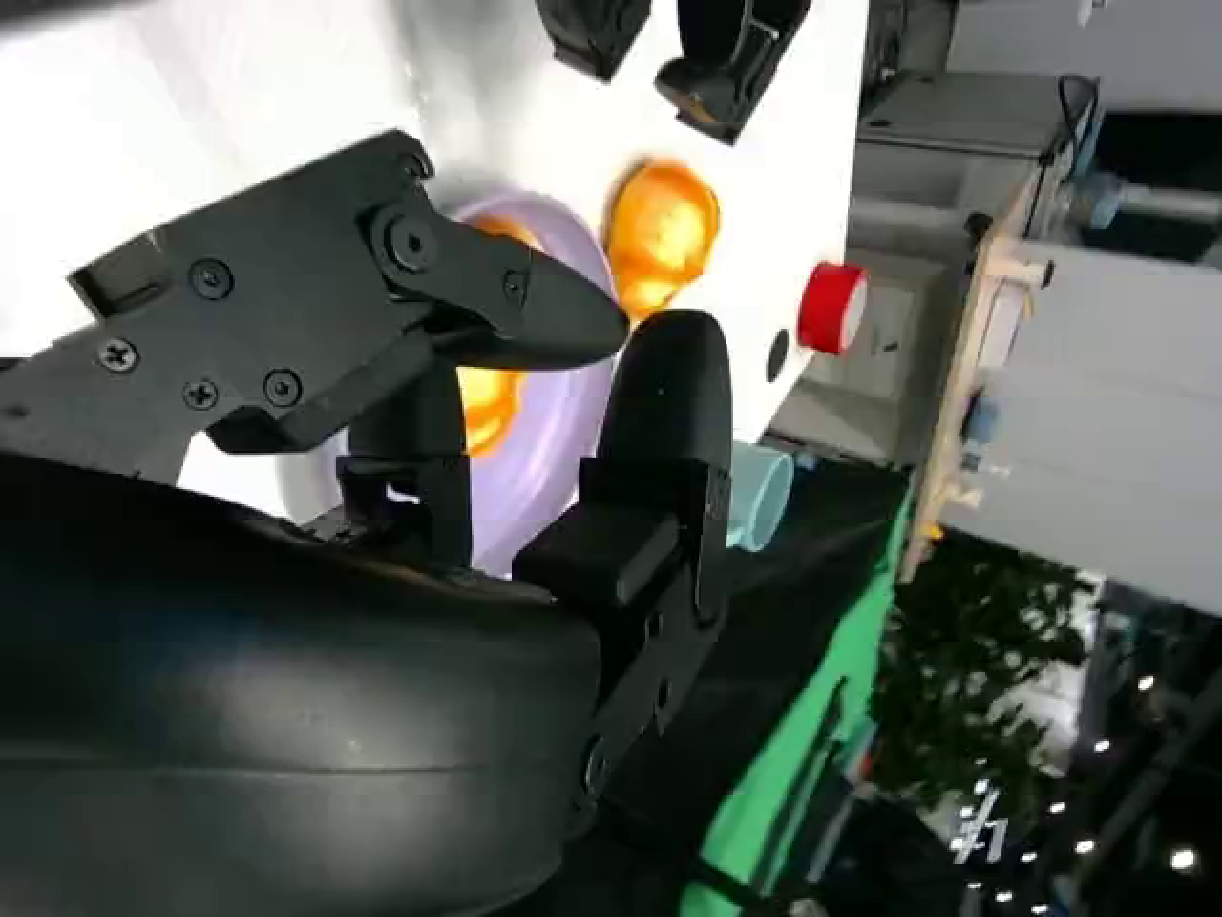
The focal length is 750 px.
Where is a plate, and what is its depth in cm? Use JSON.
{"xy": [543, 409], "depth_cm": 41.2}
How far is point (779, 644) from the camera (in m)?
0.99
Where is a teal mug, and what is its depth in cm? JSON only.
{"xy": [755, 501], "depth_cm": 51.8}
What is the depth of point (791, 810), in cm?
110.6
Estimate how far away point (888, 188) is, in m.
2.20
